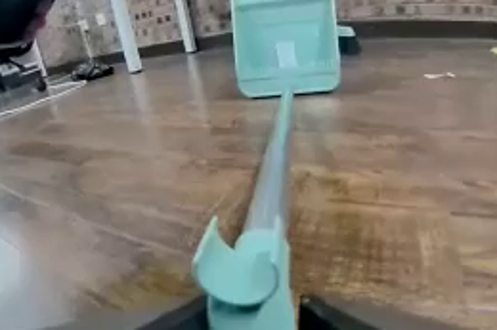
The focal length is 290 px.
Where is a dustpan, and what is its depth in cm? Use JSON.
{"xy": [287, 46], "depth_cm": 64.9}
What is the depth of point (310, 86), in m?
0.600
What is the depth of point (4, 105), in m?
1.284
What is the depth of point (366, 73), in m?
0.722
